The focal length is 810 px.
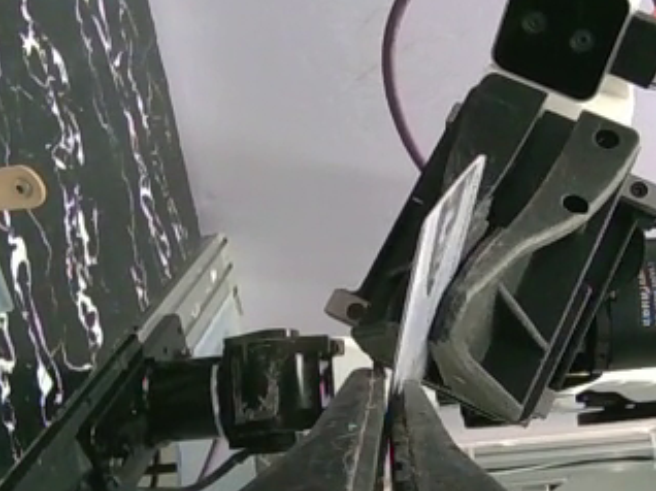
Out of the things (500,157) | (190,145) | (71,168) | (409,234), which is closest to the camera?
(500,157)

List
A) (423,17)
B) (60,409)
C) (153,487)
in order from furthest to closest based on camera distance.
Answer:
(423,17) → (153,487) → (60,409)

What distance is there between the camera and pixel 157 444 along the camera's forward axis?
0.614m

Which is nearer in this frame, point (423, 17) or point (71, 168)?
point (71, 168)

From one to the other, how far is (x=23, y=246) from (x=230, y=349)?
171mm

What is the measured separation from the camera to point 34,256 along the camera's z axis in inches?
19.49

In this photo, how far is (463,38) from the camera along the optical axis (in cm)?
78.3

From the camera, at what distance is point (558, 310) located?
0.798 feet

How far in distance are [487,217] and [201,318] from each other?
586 millimetres

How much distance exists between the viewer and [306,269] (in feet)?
2.889

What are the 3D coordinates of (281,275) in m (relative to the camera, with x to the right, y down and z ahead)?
(-0.049, 0.033, 0.886)

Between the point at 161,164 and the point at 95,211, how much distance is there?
0.157 meters

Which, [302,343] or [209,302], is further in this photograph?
[209,302]

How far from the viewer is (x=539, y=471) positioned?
2.902 feet

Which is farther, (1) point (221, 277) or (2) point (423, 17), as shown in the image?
(1) point (221, 277)

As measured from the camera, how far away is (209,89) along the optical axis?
0.819 meters

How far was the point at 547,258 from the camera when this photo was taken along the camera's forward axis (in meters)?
0.245

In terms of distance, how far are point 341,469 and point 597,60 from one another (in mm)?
228

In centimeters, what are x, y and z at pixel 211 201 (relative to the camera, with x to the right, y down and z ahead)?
(-12.0, -4.5, 85.9)

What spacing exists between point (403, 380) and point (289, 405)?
0.433 m

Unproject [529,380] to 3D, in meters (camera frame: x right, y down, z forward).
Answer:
(0.061, 0.041, 0.239)

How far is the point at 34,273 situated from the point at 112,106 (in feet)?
0.635

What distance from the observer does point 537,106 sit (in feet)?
0.845
